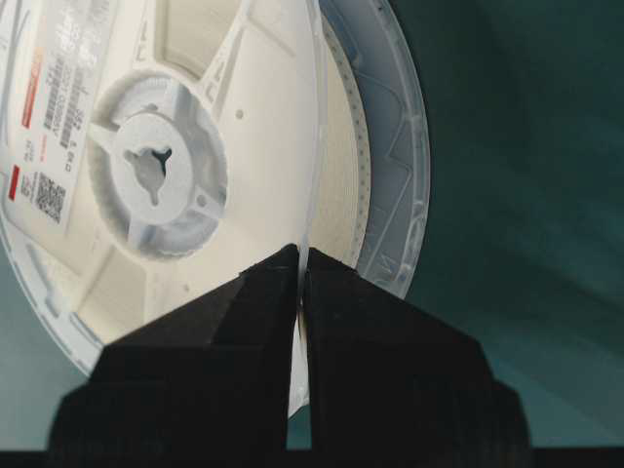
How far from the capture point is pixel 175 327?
0.097 meters

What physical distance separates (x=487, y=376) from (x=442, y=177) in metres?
0.091

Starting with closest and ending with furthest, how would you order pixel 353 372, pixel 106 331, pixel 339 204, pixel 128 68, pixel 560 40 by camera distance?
pixel 353 372 < pixel 560 40 < pixel 339 204 < pixel 128 68 < pixel 106 331

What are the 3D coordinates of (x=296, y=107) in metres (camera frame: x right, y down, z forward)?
(-0.003, -0.037, 0.172)

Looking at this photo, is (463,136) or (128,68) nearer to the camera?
(463,136)

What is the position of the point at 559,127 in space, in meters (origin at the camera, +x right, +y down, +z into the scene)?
(0.058, -0.027, 0.145)

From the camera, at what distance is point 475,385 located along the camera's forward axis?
0.256 feet

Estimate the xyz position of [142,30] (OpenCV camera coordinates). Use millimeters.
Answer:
(-52, -66, 198)

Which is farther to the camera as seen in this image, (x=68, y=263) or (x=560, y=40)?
(x=68, y=263)

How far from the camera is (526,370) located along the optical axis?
0.532ft

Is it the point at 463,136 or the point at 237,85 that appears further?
the point at 237,85

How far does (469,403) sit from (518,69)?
0.318 feet

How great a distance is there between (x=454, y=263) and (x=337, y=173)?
0.128 ft

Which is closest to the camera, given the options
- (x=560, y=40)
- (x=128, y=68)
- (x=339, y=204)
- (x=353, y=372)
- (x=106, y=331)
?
(x=353, y=372)

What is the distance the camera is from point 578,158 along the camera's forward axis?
14.5 centimetres

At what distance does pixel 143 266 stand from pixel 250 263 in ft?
0.152

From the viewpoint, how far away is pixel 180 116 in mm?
197

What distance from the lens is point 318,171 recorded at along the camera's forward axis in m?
0.172

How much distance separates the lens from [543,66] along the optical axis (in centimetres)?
14.5

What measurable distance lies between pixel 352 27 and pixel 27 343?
194mm

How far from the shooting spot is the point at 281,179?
18.0cm

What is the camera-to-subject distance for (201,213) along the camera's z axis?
0.201 metres

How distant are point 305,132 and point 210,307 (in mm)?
78
